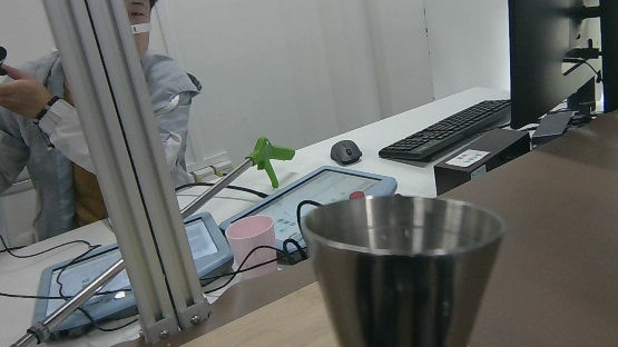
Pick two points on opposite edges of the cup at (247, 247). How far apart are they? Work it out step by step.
Real size: about 6.4 cm
Edges: (232, 251), (274, 241)
Apparent size = sqrt((274 - 232)^2 + (251 - 241)^2) = 43 px
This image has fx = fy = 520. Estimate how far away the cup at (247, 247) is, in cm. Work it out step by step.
Depth = focal length * real size / apparent size = 520 * 6.4 / 43 = 77.4 cm
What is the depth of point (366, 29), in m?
2.589
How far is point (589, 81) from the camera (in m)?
1.281
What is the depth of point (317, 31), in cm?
281.6
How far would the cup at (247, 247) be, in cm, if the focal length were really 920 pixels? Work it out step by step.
Depth = focal length * real size / apparent size = 920 * 6.4 / 43 = 136.9 cm
